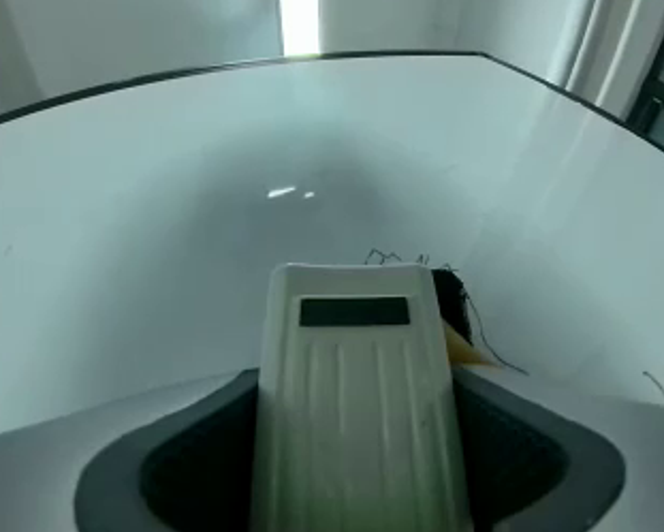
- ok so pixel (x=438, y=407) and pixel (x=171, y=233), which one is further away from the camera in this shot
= pixel (x=171, y=233)
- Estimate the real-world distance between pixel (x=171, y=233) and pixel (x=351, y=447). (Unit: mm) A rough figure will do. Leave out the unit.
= 136
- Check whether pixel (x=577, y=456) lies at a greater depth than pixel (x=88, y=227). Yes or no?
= No
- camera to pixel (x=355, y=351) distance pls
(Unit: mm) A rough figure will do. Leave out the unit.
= 108
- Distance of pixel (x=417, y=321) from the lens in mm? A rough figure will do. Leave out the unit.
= 110
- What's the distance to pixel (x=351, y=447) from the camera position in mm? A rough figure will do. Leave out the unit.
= 98
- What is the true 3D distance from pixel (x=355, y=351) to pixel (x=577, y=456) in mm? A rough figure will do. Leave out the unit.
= 70
